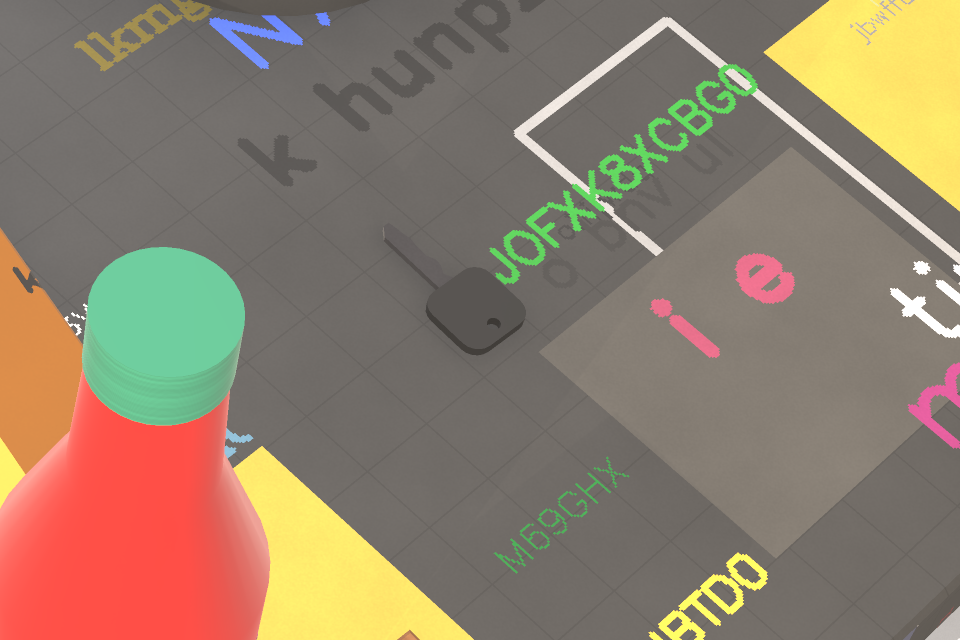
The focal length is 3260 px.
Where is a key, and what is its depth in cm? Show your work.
Location: (462, 299)
Opposite edges: (384, 226), (505, 338)
Size in pixels = sqrt((505 - 384)^2 + (338 - 226)^2) = 165 px
True size: about 4.9 cm
Distance from the camera = focal length * true size / size in pixels = 3260 * 4.9 / 165 = 96.8 cm
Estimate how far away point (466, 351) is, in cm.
90.8
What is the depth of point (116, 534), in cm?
65.6
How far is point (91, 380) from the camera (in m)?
0.63
